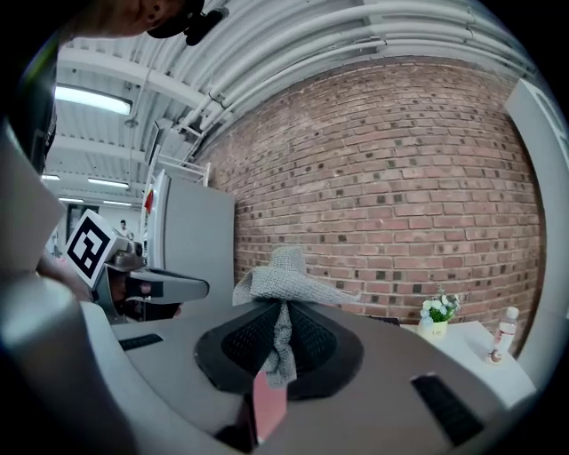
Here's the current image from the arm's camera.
* **depth at point (250,173):** 102.4 cm.
* **the cloth located at (283,289) observed depth:** 9.8 cm.
* **distance camera to point (260,120):** 102.9 cm.
* **point (274,143)-point (201,148) closer to camera:** Point (274,143).
* **real distance point (274,143) to the cloth located at (283,289):** 108.2 cm.
* **depth to point (292,143):** 82.4 cm.
* **distance from camera to point (262,194):** 93.7 cm.
